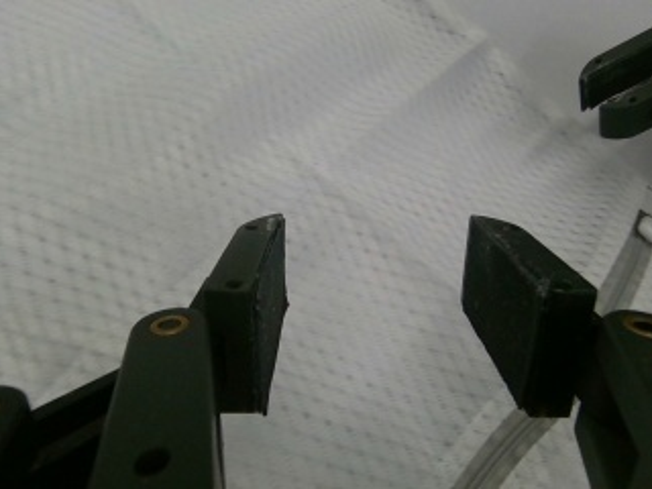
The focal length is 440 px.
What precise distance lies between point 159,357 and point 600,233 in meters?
0.22

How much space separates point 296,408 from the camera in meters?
0.15

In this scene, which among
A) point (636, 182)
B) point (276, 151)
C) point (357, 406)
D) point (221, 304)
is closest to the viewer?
point (221, 304)

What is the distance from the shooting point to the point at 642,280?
21.3 cm

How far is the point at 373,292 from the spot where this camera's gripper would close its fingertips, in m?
0.07

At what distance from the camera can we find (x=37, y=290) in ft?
0.47

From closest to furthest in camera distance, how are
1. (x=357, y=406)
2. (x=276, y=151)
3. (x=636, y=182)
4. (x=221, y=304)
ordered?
1. (x=221, y=304)
2. (x=357, y=406)
3. (x=276, y=151)
4. (x=636, y=182)

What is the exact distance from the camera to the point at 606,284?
0.675 ft

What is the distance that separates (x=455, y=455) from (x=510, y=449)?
23mm

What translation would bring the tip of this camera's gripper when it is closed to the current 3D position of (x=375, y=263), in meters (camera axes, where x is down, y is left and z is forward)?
(0.006, -0.009, 0.067)

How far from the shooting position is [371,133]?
0.21 metres

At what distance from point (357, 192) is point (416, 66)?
9.1cm

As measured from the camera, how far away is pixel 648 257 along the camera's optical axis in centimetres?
22.0

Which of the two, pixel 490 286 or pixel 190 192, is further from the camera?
pixel 190 192

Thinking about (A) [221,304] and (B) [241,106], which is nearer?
(A) [221,304]

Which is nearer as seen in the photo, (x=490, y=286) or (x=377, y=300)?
(x=490, y=286)

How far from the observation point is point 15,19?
183mm

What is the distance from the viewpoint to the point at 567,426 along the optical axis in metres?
0.17

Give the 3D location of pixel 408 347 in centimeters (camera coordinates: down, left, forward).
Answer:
(3.9, -3.1, 16.8)

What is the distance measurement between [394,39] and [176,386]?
228 mm

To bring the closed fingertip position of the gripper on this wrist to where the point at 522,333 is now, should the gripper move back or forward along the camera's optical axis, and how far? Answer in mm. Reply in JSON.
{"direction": "back", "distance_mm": 33}

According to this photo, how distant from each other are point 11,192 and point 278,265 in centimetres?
11.5

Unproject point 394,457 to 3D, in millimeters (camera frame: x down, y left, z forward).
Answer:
(73, -23, 150)

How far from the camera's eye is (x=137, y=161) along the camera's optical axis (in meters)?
0.17

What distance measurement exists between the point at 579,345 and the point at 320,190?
12.7 centimetres

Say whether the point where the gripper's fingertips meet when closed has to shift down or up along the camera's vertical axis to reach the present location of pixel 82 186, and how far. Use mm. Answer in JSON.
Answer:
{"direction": "up", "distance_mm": 23}

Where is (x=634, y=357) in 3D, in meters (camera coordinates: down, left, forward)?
(0.016, -0.044, 0.062)
